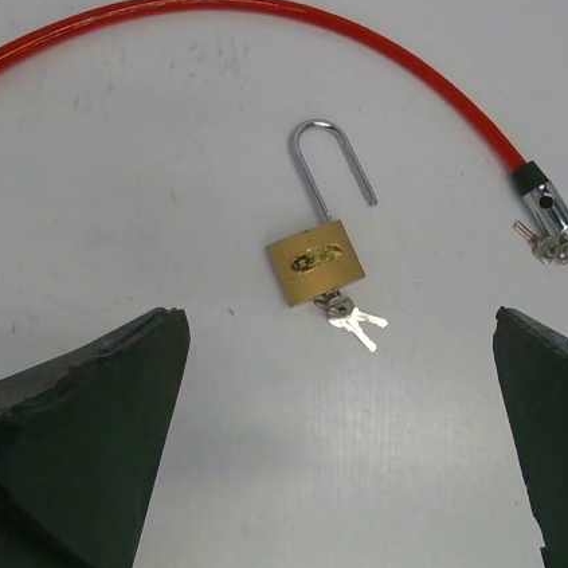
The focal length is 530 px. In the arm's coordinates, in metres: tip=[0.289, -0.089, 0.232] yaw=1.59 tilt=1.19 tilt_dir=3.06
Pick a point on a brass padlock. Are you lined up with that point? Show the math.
Brass padlock: pixel (314, 261)
Where the gripper would land if lowered straight down: (263, 377)
Offset right in the image ≈ 0.028 m
Offset up in the image ≈ 0.077 m
Image right, in the arm's axes = (cos(yaw), sin(yaw)) = (cos(1.59), sin(1.59)) = (-0.019, 1.000)
Image up, in the arm's axes = (-sin(yaw), cos(yaw)) = (-1.000, -0.019)
Move = offset right × image right + offset up × image up = 0.028 × (-0.019, 1.000) + 0.077 × (-1.000, -0.019) = (-0.078, 0.027) m
New position = tip + move = (0.289, -0.089) + (-0.078, 0.027) = (0.211, -0.062) m
Distance to move = √((-0.078)² + 0.027²) = 0.083 m
Lined up (within 0.02 m)? 0.083 ≥ 0.02, so no
